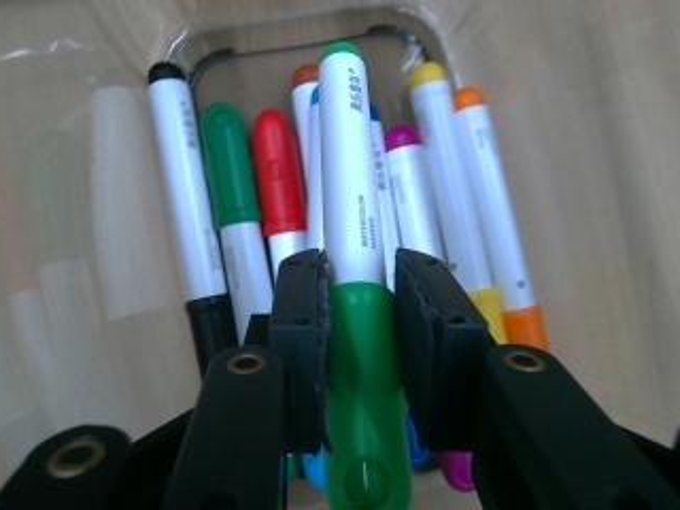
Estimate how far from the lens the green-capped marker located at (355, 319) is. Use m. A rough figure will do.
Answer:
Roughly 0.09 m
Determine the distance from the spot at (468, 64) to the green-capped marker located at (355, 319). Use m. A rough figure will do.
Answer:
Roughly 0.15 m
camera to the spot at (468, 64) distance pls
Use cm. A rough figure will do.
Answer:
Roughly 20 cm
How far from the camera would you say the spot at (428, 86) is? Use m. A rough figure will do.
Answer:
Roughly 0.18 m
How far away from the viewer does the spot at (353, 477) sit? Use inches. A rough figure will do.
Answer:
Roughly 3 in
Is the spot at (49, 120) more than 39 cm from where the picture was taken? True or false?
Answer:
False
